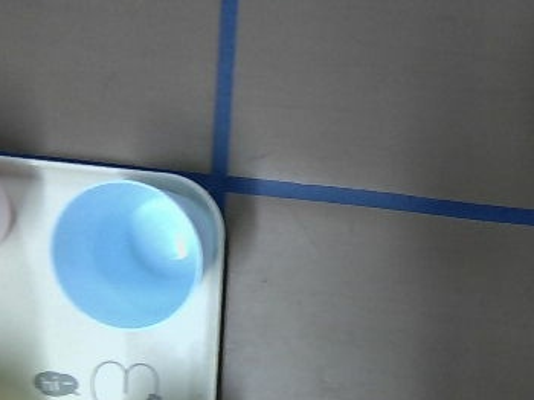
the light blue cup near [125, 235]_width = 8.5 cm
